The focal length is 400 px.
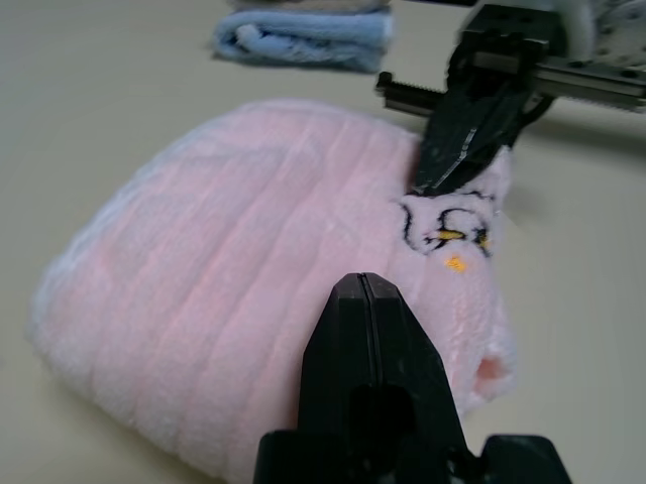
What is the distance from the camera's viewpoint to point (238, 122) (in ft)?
0.607

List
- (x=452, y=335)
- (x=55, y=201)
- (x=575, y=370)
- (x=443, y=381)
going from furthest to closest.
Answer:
(x=55, y=201) > (x=575, y=370) > (x=452, y=335) > (x=443, y=381)

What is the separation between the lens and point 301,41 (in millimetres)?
350

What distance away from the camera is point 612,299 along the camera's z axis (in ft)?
0.591

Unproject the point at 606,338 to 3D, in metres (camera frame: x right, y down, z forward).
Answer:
(0.118, 0.039, 0.165)

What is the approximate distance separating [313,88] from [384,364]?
0.302 meters

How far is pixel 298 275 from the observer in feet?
0.400

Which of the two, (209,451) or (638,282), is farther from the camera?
(638,282)

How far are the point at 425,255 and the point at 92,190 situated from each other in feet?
0.624

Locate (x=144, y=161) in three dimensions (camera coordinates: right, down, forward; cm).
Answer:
(-11.0, -5.2, 24.5)

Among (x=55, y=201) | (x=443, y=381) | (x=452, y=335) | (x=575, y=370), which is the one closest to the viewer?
(x=443, y=381)

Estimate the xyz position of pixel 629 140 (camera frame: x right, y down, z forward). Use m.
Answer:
(0.230, -0.079, 0.297)

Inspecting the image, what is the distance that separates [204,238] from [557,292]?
0.158m

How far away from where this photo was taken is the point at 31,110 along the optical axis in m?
0.288

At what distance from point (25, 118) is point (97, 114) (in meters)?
0.047

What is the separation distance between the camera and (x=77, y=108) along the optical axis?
0.294 meters

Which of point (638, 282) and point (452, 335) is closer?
point (452, 335)

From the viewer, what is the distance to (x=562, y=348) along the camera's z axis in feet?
0.525

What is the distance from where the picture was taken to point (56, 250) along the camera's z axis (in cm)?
18.7

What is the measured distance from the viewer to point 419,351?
0.086 metres

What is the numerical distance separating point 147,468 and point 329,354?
77 mm

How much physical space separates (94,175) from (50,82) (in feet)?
0.530

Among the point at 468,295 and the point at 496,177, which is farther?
the point at 496,177
